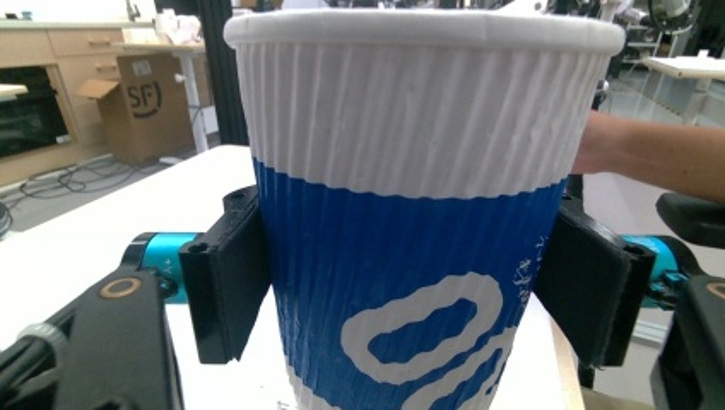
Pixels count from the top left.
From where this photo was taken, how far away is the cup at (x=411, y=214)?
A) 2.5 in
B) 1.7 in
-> A)
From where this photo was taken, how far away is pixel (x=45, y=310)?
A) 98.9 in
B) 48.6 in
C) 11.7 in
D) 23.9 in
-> C)
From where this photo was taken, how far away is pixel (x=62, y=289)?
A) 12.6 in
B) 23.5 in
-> A)
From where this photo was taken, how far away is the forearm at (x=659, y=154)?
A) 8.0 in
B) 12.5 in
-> B)
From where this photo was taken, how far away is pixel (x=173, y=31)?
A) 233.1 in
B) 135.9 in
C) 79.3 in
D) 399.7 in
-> C)
